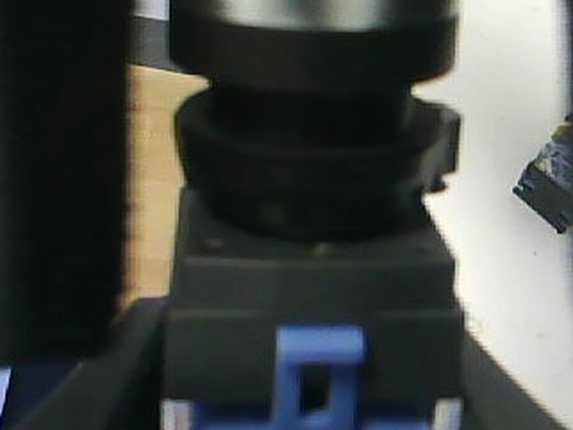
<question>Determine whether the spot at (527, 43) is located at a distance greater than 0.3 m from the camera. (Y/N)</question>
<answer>Y</answer>
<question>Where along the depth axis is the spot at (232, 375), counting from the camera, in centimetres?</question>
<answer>8.6 cm from the camera.</answer>
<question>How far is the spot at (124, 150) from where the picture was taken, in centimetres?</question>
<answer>Maybe 9.6 cm.</answer>
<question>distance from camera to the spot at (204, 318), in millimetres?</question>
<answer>86 mm from the camera.</answer>
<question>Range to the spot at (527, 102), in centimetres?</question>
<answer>That's 46.5 cm.</answer>
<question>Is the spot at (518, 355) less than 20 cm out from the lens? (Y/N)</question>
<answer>N</answer>
